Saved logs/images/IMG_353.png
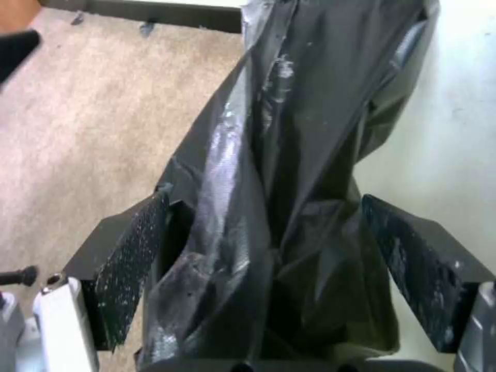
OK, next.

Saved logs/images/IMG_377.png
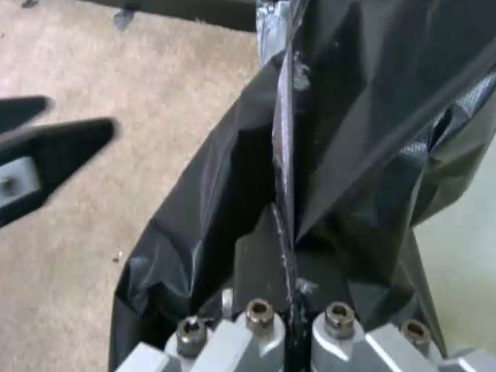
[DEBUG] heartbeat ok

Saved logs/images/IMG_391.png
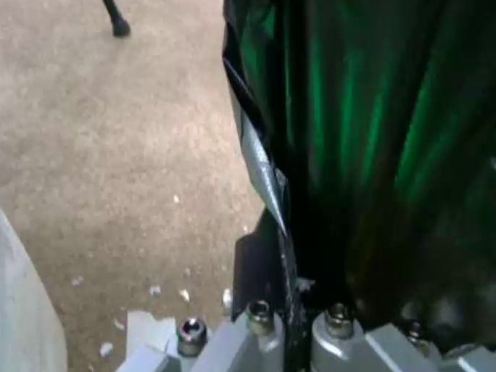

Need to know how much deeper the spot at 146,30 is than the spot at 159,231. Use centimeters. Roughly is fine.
Roughly 28 cm.
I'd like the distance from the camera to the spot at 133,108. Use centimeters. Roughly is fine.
Roughly 61 cm from the viewpoint.
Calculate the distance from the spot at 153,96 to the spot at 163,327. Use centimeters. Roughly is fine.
~34 cm
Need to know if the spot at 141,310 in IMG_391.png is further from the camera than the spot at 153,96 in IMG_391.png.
No.
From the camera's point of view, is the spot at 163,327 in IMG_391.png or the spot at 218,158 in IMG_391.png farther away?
The spot at 218,158 in IMG_391.png is the more distant one.
